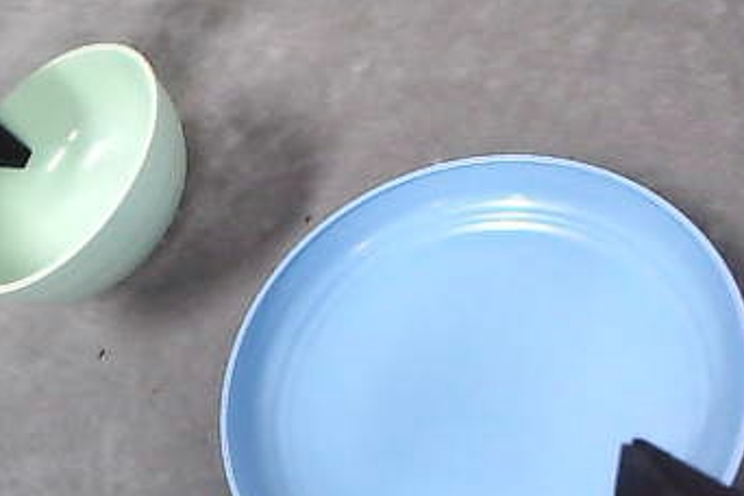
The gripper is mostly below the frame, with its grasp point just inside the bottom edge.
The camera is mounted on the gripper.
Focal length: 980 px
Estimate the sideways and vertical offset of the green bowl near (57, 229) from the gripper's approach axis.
10.6 centimetres left, 11.3 centimetres down

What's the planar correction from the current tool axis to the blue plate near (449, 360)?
7.7 centimetres right, 11.6 centimetres down

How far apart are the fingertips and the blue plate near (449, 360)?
approx. 28.2 centimetres

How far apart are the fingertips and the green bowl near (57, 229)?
approx. 41.5 centimetres

